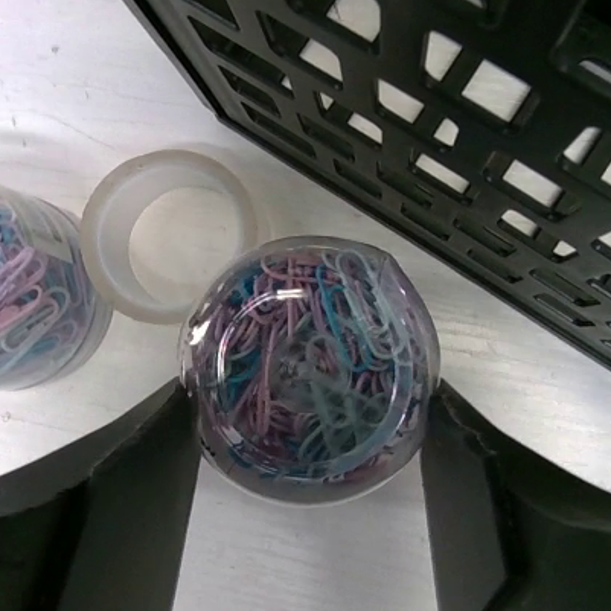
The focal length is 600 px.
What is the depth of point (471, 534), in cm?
9.3
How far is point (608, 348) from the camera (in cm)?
15.4
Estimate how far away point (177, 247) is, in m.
0.184
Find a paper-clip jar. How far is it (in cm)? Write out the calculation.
Location: (305, 354)
Edge pixels: (310, 236), (310, 505)
Size in pixels = 505 - 236 = 269 px
Physical size ≈ 5.9 cm
Distance = focal length · physical size / size in pixels = 600 · 5.9 / 269 = 13.2 cm
